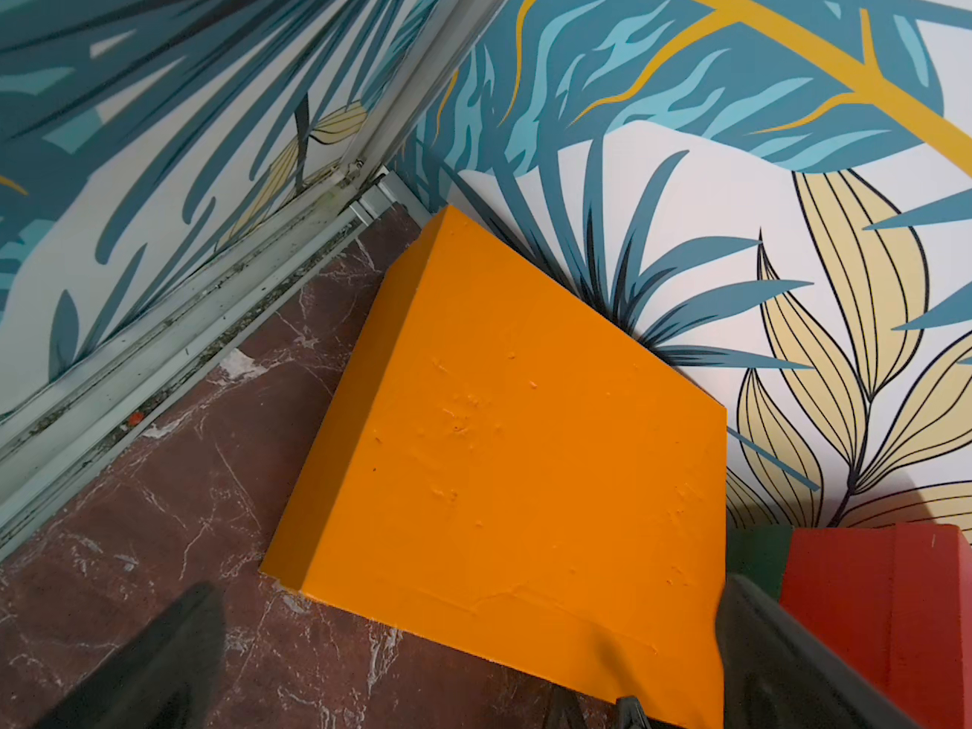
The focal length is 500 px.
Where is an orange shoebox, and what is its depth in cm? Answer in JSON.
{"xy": [506, 512], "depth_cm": 32.0}
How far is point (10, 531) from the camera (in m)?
0.29
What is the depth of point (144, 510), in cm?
31.5
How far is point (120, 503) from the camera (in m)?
0.31
